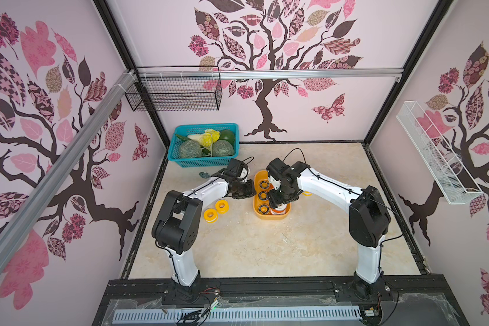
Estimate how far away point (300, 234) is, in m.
0.893
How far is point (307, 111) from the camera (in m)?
1.147
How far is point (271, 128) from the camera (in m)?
1.220
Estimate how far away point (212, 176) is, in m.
0.703
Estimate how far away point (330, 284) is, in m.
0.769
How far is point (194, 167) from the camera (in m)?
1.103
